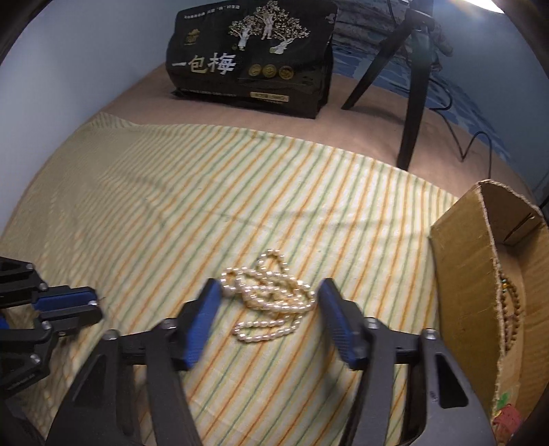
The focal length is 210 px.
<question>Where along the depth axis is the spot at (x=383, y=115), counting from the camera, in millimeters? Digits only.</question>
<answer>236</answer>
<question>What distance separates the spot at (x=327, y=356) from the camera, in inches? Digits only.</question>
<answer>3.8</answer>
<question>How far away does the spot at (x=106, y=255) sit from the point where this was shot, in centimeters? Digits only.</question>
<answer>12.9</answer>
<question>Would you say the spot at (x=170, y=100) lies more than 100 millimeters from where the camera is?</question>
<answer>yes</answer>
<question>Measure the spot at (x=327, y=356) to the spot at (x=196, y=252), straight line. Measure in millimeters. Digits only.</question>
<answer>102</answer>
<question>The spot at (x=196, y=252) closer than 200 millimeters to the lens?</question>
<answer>yes</answer>
